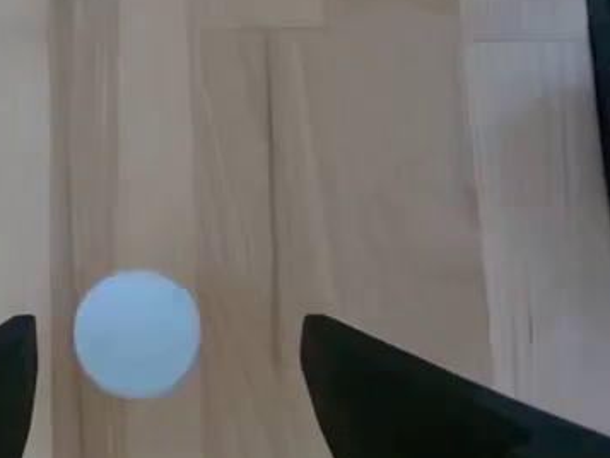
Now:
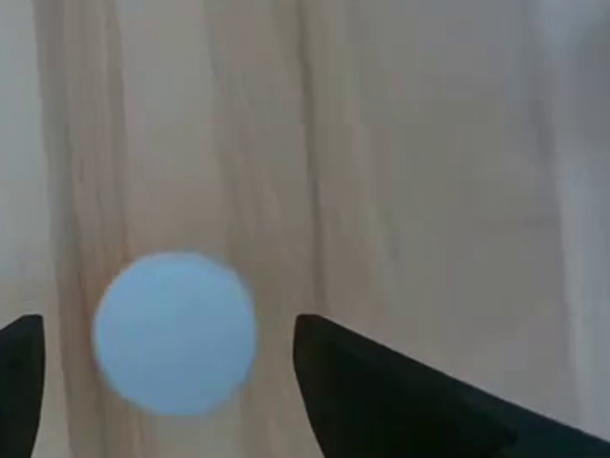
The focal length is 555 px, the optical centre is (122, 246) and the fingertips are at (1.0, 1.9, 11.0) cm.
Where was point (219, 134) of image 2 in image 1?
[196, 180]
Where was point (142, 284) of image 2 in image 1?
[115, 295]
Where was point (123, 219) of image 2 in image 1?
[112, 248]
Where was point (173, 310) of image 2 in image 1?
[134, 312]
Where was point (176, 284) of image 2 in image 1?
[138, 291]
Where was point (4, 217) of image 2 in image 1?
[11, 243]
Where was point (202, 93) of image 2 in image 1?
[184, 146]
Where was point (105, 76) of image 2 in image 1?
[104, 132]
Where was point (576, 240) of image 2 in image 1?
[499, 292]
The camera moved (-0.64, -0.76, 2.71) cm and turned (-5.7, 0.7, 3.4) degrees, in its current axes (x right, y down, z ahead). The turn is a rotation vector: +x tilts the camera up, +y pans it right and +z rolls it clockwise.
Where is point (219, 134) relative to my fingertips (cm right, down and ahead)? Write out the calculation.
In image 1: (196, 180)
Lens distortion: small
Corrected for the turn = (196, 180) rotated by (5.7, -0.7, -3.4) degrees = (185, 119)
Parallax in x = 185 - 219 = -34 px
Pixels from centre = 185 - 122 = 63 px
Depth = (focal length * move right - pixels from centre * move ahead) / parallax = (555 * (-0.64) - 63 * 2.71) / (-34) = (-355.2 - 170.73) / (-34) = -525.93 / (-34) = 15.5 cm
Right of the camera = (x - centre x) * depth / focal length = (219 - 122) * 15.5 / 555 = 2.7 cm
Down from the camera = (y - centre y) * depth / focal length = (134 - 246) * 15.5 / 555 = -3.1 cm
Offset = (right, down, depth) - fingertips = (2.7, -3.1, 15.5) - (1.0, 1.9, 11.0) = (1.7, -5.0, 4.5) cm
Would closing now pinch that exact spot? no
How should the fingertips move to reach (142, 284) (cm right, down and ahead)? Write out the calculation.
In image 1: (115, 295)
Lens distortion: small
Corrected for the turn = (115, 295) rotated by (5.7, -0.7, -3.4) degrees = (110, 240)
Parallax in y = 240 - 284 = -44 px
Pixels from centre = 240 - 246 = -6 px
Depth = (focal length * move down - pixels from centre * move ahead) / parallax = (555 * (-0.76) - (-6) * 2.71) / (-44) = (-421.8 - (-16.26)) / (-44) = -405.54 / (-44) = 9.2 cm
Right of the camera = (x - centre x) * depth / focal length = (142 - 122) * 9.2 / 555 = 0.3 cm
Down from the camera = (y - centre y) * depth / focal length = (284 - 246) * 9.2 / 555 = 0.6 cm
Offset = (right, down, depth) - fingertips = (0.3, 0.6, 9.2) - (1.0, 1.9, 11.0) = (-0.7, -1.3, -1.8) cm
Would closing now pinch that exact spot? maybe
